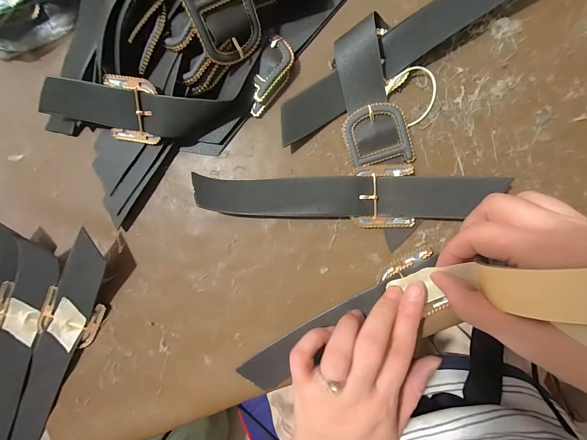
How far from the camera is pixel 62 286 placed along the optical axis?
22.6 centimetres

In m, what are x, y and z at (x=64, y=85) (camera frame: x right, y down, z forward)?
(-0.175, -0.103, 0.210)

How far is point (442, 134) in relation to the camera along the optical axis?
0.21 metres

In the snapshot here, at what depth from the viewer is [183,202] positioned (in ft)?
0.77

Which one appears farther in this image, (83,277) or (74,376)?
(74,376)

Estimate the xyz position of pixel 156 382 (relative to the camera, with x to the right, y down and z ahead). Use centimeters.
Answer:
(-11.9, 14.1, 23.8)

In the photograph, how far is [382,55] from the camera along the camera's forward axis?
20.9 centimetres

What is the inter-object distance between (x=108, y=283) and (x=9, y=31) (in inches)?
9.07

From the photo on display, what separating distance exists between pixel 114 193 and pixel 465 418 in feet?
1.17

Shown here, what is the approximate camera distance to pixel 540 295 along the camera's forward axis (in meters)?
0.14

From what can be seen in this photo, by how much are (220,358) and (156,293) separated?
79mm

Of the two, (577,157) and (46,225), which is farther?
(46,225)

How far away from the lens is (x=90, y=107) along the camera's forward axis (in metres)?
0.22

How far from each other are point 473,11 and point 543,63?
68 mm

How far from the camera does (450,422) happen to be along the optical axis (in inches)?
9.24

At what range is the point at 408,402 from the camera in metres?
0.21

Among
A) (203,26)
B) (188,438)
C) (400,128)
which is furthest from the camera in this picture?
(188,438)

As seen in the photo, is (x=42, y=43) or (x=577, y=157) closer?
(x=577, y=157)

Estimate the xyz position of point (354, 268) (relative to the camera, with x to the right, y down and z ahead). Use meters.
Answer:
(0.048, 0.039, 0.218)

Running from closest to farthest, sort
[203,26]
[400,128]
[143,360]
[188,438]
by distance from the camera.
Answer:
[203,26]
[400,128]
[143,360]
[188,438]

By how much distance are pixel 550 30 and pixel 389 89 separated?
123mm

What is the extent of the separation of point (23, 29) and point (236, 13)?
199mm

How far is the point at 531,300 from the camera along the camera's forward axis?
0.14 meters
